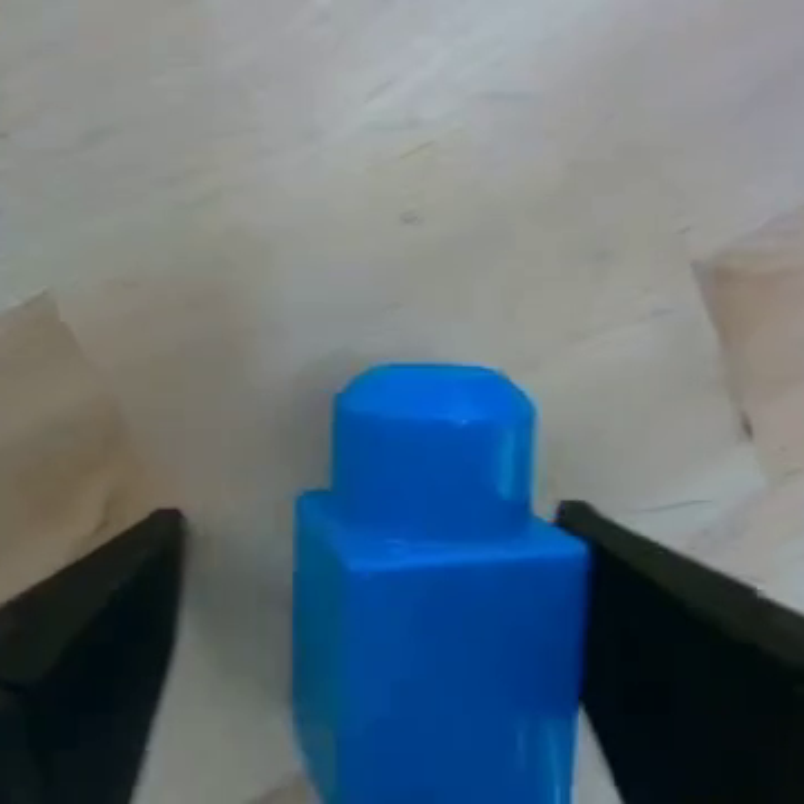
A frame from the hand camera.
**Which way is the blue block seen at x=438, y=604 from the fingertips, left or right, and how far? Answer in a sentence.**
I need to move sideways to line up with the blue block seen at x=438, y=604, and the move is 6 mm to the right.

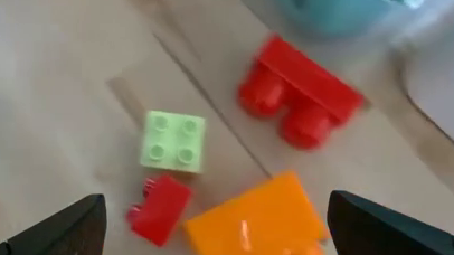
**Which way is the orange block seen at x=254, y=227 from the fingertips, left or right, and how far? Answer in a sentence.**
I need to move sideways to line up with the orange block seen at x=254, y=227, and the move is 19 mm to the right.

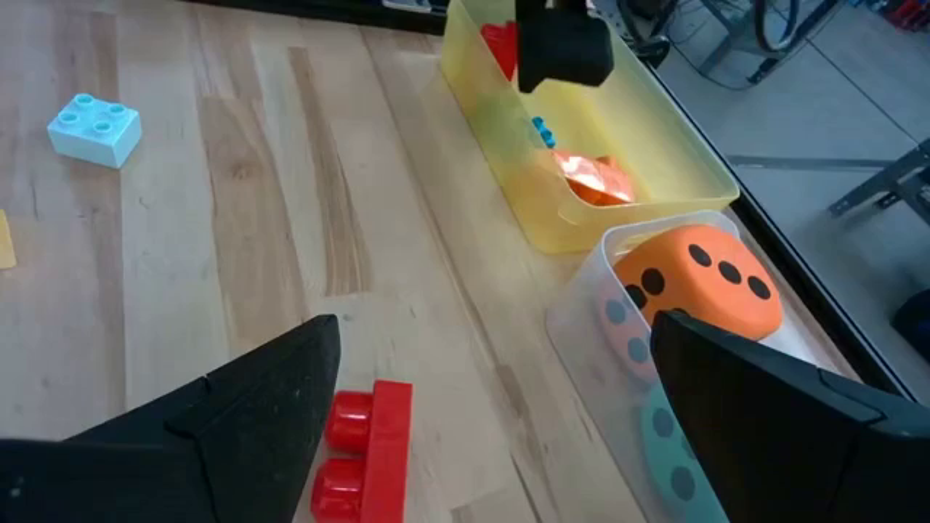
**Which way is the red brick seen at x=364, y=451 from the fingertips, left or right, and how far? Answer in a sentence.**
I need to move sideways to line up with the red brick seen at x=364, y=451, and the move is 57 mm to the left.

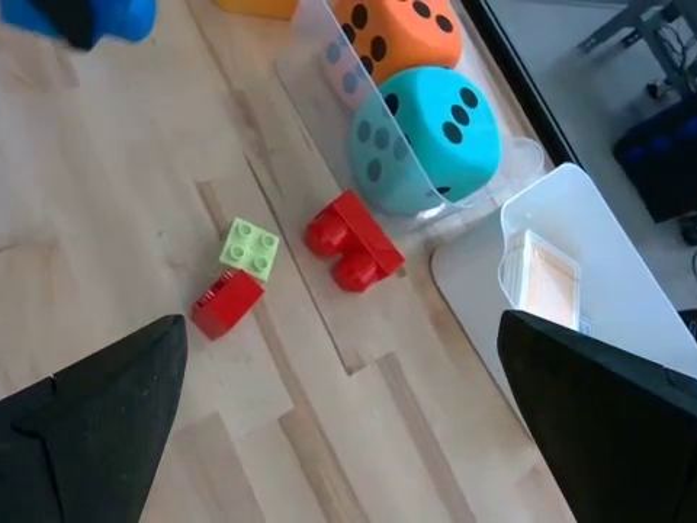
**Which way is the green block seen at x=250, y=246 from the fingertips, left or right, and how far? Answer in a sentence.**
I need to move sideways to line up with the green block seen at x=250, y=246, and the move is 48 mm to the left.

